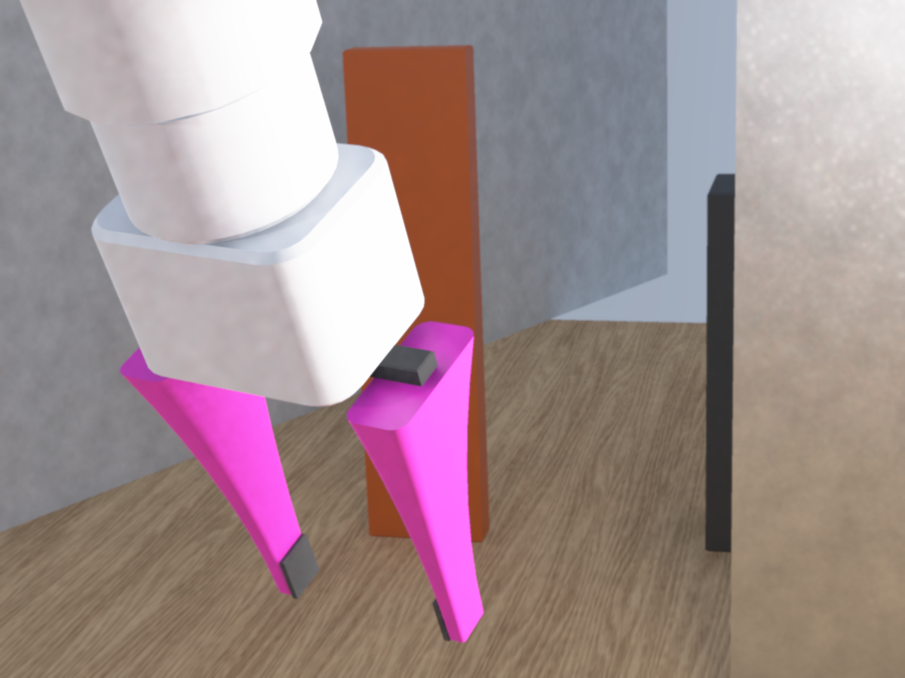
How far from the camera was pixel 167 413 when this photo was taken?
0.470 m

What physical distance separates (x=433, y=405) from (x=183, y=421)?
8.7cm

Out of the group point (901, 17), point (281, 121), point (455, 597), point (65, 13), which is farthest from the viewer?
point (901, 17)

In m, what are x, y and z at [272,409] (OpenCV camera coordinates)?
(-0.426, 0.167, 3.647)

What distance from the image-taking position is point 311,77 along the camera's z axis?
395 millimetres

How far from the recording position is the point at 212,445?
47.8cm

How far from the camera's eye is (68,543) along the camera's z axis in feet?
9.839

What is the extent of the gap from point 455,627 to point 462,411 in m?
0.081

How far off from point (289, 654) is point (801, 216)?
1.103 m

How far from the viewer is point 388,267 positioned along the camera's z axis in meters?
0.422

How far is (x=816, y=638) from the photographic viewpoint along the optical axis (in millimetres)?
2160

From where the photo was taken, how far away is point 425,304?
2822mm

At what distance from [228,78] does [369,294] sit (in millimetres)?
78

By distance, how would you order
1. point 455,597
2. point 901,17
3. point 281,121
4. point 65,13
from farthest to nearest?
point 901,17, point 455,597, point 281,121, point 65,13

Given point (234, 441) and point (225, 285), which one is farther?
point (234, 441)

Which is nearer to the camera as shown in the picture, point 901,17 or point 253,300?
point 253,300

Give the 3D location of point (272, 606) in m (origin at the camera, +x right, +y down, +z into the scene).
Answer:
(-0.314, 0.466, 2.686)

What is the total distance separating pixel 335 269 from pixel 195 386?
0.286 ft

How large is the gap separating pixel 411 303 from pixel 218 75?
0.326ft

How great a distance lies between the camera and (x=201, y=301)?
1.345ft

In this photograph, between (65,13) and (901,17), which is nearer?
(65,13)

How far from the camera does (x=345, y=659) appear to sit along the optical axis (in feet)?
8.135

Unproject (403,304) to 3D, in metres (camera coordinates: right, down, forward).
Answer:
(-0.014, -0.010, 0.432)
